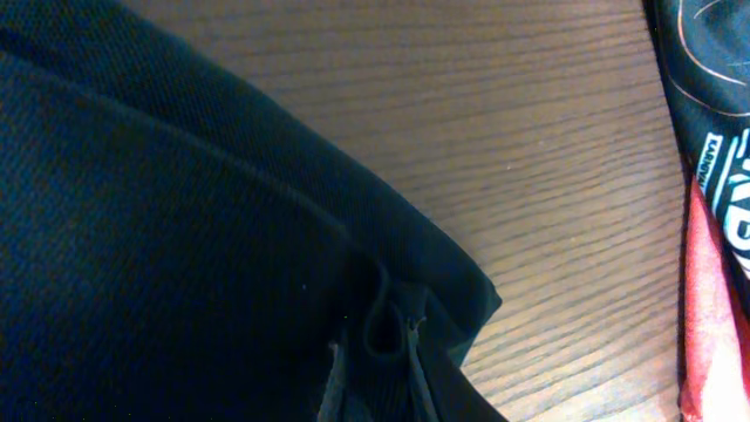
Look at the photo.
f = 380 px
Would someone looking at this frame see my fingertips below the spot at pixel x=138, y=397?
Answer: No.
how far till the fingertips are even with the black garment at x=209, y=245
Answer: Estimated 0.010 m.
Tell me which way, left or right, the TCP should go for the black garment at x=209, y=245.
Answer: left
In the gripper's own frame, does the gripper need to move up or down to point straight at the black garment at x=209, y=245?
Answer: Move up.
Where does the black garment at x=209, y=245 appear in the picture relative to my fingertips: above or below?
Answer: The black garment at x=209, y=245 appears above the fingertips in the picture.
